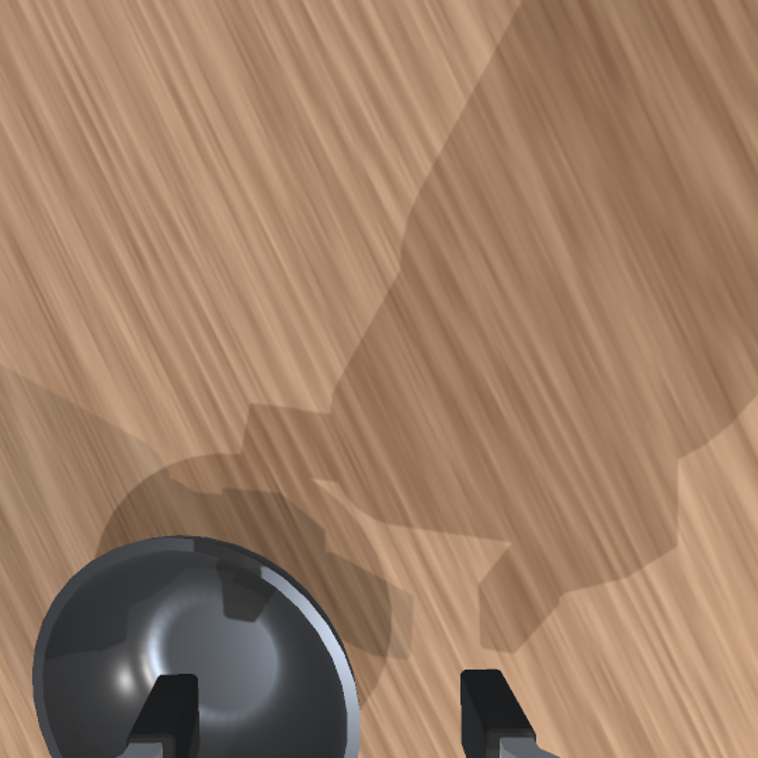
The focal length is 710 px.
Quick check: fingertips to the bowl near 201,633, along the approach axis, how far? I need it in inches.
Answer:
1.3in.
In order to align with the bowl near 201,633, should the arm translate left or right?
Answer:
Left.
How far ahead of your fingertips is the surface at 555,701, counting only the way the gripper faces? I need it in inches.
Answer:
0.8in.
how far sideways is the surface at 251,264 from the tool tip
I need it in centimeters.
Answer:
2.0cm left.
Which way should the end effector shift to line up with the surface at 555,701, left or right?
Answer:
Right.
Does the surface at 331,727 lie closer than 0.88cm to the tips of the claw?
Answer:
No.
